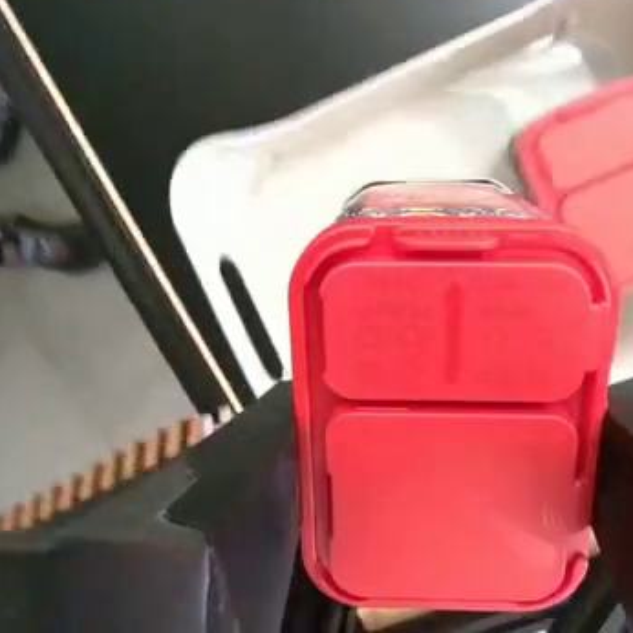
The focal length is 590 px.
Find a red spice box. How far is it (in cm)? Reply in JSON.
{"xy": [452, 414], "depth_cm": 8.7}
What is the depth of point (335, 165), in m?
0.29
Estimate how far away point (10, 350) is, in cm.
110.8
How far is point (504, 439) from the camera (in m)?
0.09
